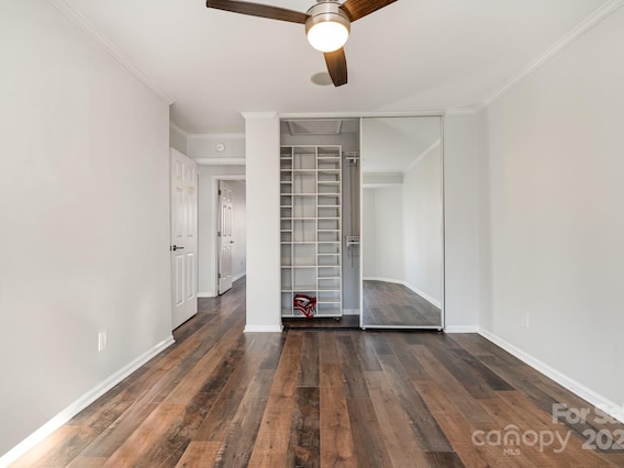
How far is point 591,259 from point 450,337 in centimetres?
168

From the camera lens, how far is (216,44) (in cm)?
230

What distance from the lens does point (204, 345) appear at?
10.5ft

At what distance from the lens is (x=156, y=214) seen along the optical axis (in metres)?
3.08

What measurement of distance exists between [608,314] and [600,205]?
0.70 m

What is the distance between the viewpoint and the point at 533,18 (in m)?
2.02

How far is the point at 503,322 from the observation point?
3088mm

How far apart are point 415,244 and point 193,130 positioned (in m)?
3.36

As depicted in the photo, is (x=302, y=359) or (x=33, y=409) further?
(x=302, y=359)

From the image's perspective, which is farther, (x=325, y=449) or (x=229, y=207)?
(x=229, y=207)

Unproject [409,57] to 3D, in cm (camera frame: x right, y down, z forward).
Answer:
(78, -142, 249)

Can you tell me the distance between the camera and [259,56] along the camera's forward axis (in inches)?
97.2

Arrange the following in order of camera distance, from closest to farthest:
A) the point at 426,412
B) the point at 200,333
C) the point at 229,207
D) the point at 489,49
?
the point at 426,412, the point at 489,49, the point at 200,333, the point at 229,207

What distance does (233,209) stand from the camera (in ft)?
22.0

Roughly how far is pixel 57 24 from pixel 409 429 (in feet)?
10.5

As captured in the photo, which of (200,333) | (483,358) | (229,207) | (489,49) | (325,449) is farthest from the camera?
(229,207)

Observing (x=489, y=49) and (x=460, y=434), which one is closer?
(x=460, y=434)

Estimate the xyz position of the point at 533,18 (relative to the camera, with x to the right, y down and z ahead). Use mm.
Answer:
(1447, -1411, 2021)

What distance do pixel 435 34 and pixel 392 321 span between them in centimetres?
290

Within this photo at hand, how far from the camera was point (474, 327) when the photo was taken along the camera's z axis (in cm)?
356

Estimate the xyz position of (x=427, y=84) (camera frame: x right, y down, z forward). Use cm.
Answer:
(110, -142, 295)

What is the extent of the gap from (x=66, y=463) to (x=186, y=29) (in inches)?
104

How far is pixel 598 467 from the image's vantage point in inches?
58.8
